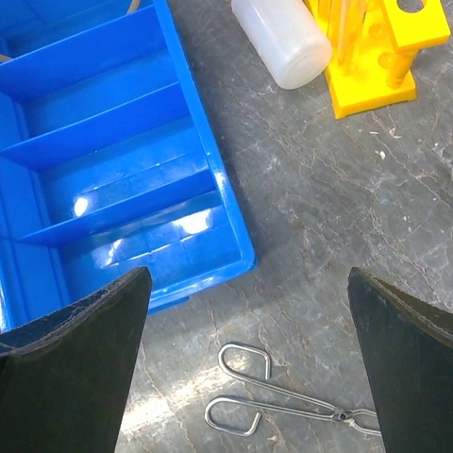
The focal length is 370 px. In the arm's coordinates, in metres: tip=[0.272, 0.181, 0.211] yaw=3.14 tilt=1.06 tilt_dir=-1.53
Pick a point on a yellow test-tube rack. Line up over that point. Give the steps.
Yellow test-tube rack: at (377, 38)
Where the gripper would land: (267, 289)
Error right in the picture ≈ 0.112 m
Error up in the picture ≈ 0.239 m
Picture right, in the arm's axes = (cos(yaw), sin(yaw)) = (cos(3.14), sin(3.14)) = (-1.000, 0.002)
Picture up, in the arm's axes = (-sin(yaw), cos(yaw)) = (-0.002, -1.000)
Move = error right × picture right + error up × picture up = 0.112 × (-1.000, 0.002) + 0.239 × (-0.002, -1.000) = (-0.112, -0.239) m
Target = tip + move = (0.272, 0.181) + (-0.112, -0.239) = (0.160, -0.058) m
Length of the move = √((-0.112)² + (-0.239)²) = 0.264 m
Lined up already (within 0.02 m)? 0.264 ≥ 0.02, so no
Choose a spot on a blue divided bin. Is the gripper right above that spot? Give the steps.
Blue divided bin: at (98, 178)
Where the gripper would land: (267, 289)
Error right in the picture ≈ -0.169 m
Error up in the picture ≈ 0.113 m
Picture right, in the arm's axes = (cos(yaw), sin(yaw)) = (cos(3.14), sin(3.14)) = (-1.000, 0.002)
Picture up, in the arm's axes = (-sin(yaw), cos(yaw)) = (-0.002, -1.000)
Move = error right × picture right + error up × picture up = -0.169 × (-1.000, 0.002) + 0.113 × (-0.002, -1.000) = (0.169, -0.113) m
Target = tip + move = (0.272, 0.181) + (0.169, -0.113) = (0.441, 0.068) m
Length of the move = √(0.169² + (-0.113)²) = 0.203 m
Lined up (within 0.02 m)? 0.203 ≥ 0.02, so no
